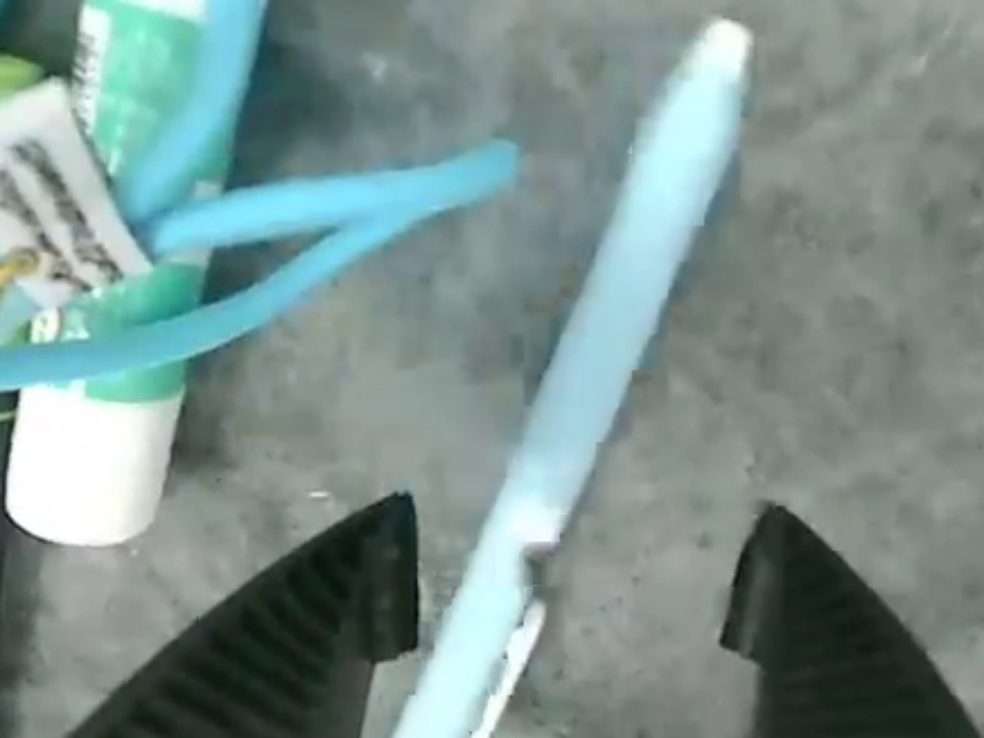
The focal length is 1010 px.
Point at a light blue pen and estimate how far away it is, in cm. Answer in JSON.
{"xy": [684, 145], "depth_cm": 13.3}
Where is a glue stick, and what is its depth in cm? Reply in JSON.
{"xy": [93, 438], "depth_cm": 13.7}
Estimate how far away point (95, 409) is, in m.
0.135
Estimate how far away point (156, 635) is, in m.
0.165
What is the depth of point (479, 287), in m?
0.145
